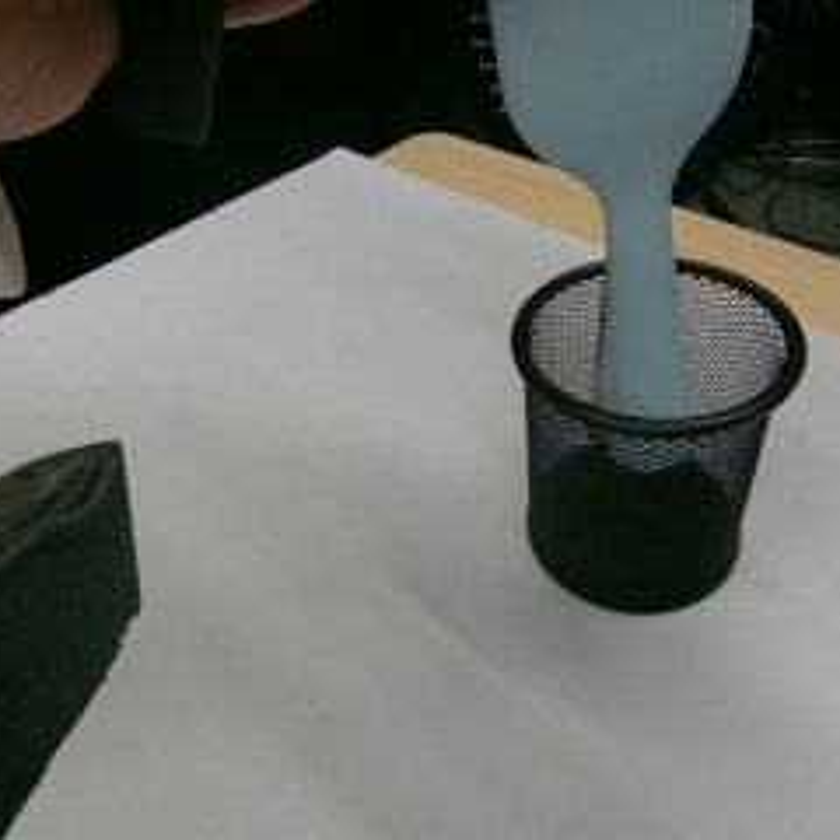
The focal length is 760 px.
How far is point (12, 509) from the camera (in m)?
0.069
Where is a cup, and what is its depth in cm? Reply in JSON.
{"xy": [638, 481], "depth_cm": 23.4}
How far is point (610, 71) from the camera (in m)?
0.195
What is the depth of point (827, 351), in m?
0.372
